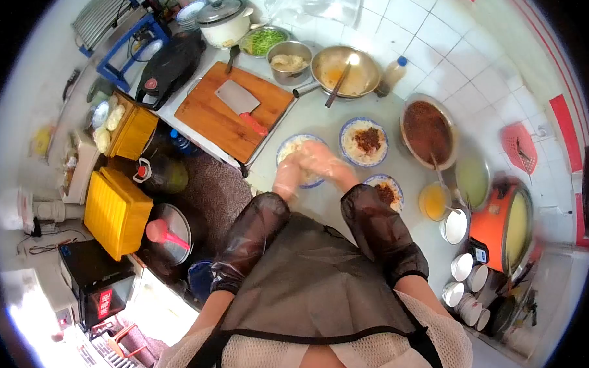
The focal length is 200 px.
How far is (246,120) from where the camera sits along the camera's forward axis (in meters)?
0.64

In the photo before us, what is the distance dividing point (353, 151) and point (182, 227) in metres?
1.03

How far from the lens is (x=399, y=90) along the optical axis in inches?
24.72

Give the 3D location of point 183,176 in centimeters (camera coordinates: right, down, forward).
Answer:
(-82.2, -6.3, 131.6)

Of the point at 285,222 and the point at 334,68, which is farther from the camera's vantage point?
the point at 334,68

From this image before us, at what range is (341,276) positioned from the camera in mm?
253

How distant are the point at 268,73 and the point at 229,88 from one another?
79.6 centimetres

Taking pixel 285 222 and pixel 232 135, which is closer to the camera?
pixel 285 222

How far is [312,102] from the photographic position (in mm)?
701

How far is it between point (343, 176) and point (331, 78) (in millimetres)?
421

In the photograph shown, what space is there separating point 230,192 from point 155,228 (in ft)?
1.97

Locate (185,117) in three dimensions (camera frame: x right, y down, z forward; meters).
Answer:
(-0.419, -0.258, 0.654)

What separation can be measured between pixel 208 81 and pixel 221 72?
0.06 metres

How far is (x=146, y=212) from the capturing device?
880 millimetres

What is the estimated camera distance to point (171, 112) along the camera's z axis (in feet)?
2.15

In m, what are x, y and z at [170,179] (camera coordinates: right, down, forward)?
(-0.856, -0.040, 1.187)

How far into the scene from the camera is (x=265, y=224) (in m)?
0.40

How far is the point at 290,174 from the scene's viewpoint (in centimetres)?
46.1

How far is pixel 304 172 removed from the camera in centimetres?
47.6

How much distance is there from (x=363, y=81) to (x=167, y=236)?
51.74 inches
